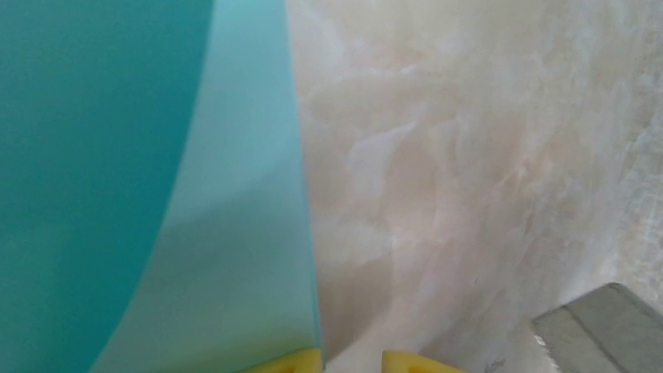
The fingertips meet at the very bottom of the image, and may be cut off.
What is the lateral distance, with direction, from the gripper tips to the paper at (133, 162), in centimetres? left by 3.1 centimetres
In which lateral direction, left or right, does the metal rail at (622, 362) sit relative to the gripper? right
